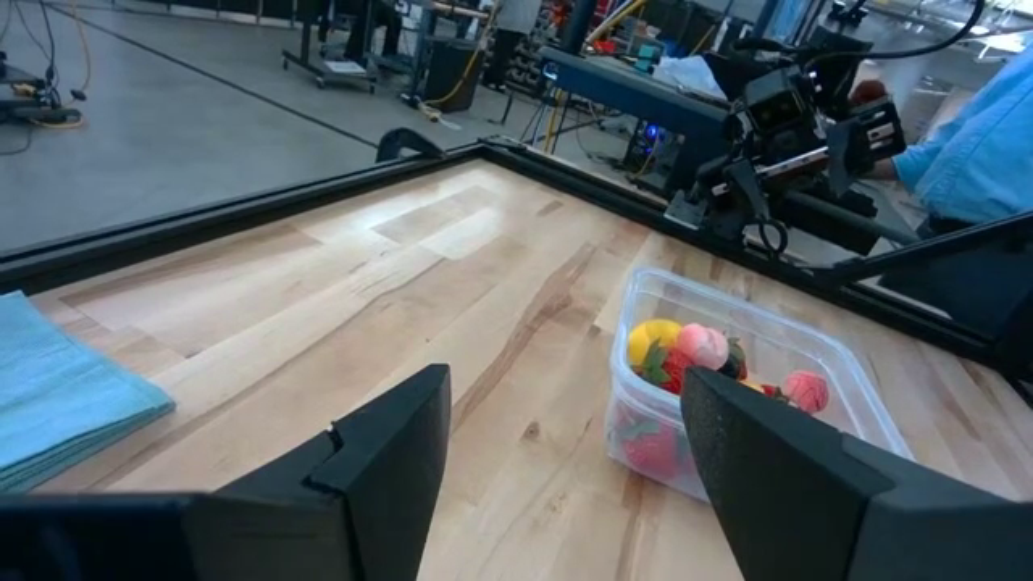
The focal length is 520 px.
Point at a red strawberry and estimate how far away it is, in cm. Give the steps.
Location: (651, 438)
Endpoints: (623, 450), (677, 450)
Apparent size = 677 − 623 = 54 px
Physical size ≈ 3.1 cm
Depth = focal length × physical size ÷ apparent size = 520 × 3.1 ÷ 54 = 29.9 cm
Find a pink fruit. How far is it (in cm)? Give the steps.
Location: (701, 341)
Endpoints: (677, 337), (727, 355)
Apparent size = √((727 − 677)² + (355 − 337)²) = 53 px
Physical size ≈ 3.2 cm
Depth = focal length × physical size ÷ apparent size = 520 × 3.2 ÷ 53 = 31.4 cm
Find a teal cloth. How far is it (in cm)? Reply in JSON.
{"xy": [76, 402], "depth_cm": 24.3}
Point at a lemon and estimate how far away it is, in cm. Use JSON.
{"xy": [657, 330], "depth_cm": 35.7}
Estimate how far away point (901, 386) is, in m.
0.55
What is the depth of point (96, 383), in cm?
25.5
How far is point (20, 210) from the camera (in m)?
1.59
